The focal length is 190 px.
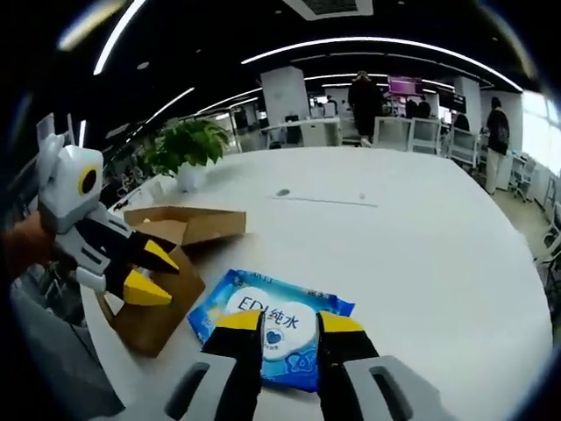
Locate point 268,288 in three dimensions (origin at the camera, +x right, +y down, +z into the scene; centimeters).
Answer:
(-2.4, 7.4, 21.1)

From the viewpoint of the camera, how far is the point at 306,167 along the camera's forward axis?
2.203ft

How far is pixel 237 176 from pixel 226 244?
17.71 inches

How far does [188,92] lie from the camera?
12.259 feet

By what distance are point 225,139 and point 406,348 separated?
85.7cm

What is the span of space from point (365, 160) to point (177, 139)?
730 millimetres

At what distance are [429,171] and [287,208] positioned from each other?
0.549 meters

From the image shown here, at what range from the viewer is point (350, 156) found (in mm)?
730

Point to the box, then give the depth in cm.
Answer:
[181,293], 22.0 cm

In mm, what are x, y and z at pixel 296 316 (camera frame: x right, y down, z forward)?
(8, 94, 176)

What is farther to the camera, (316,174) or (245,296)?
(316,174)

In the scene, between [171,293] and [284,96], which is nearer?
[171,293]

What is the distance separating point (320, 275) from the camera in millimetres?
258

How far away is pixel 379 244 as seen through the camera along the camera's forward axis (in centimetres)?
28.7

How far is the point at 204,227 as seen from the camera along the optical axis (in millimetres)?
253

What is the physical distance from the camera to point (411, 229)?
29.9cm

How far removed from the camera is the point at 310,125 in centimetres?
273.3

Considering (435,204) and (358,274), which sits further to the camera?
(435,204)
